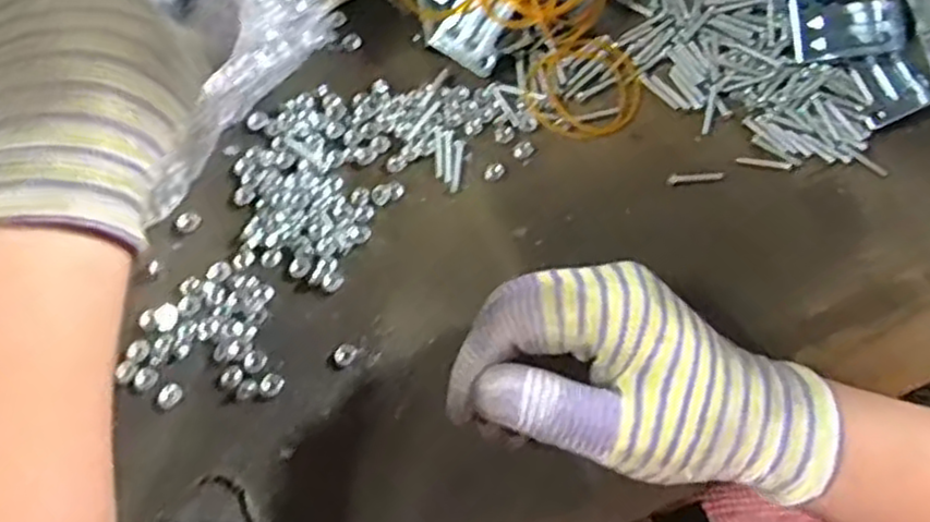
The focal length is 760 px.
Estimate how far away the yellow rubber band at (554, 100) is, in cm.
40.5
